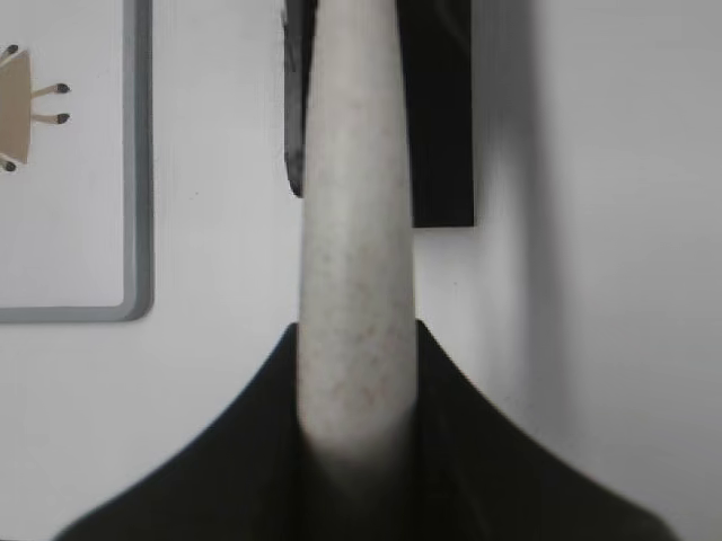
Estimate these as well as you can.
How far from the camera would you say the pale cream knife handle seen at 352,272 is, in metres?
0.089

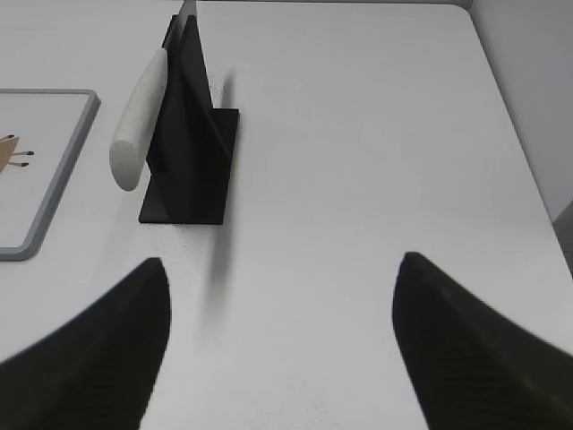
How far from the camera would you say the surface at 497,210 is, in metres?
0.416

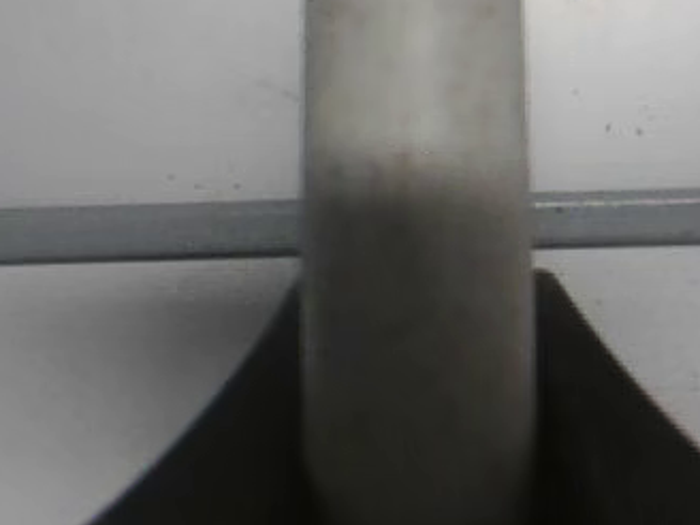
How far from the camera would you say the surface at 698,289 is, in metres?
0.163

